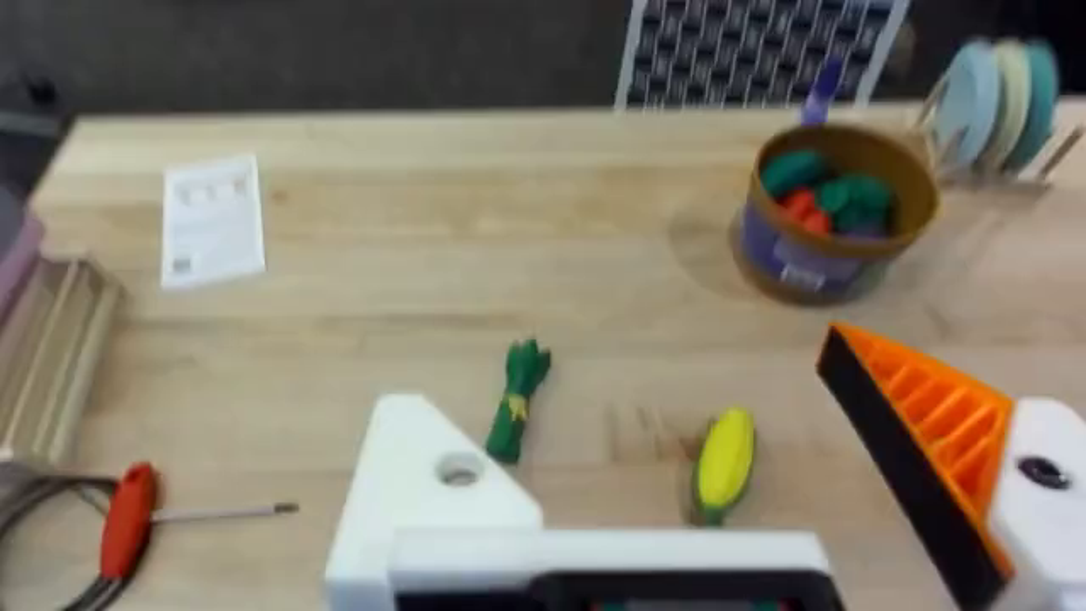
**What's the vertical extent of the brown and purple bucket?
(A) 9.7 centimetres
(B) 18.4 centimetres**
(A) 9.7 centimetres

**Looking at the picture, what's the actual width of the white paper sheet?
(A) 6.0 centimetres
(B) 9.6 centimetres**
(B) 9.6 centimetres

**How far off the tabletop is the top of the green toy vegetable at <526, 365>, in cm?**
2.3 centimetres

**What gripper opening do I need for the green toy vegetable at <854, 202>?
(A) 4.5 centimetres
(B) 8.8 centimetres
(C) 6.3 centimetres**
(A) 4.5 centimetres

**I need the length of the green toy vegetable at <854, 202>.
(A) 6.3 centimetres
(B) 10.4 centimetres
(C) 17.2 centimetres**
(A) 6.3 centimetres

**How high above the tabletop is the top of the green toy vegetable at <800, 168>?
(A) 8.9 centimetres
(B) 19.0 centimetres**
(A) 8.9 centimetres

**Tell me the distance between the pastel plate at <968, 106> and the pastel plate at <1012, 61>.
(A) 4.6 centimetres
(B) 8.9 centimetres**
(A) 4.6 centimetres

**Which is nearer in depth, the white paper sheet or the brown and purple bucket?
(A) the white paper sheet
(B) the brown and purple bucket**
(B) the brown and purple bucket

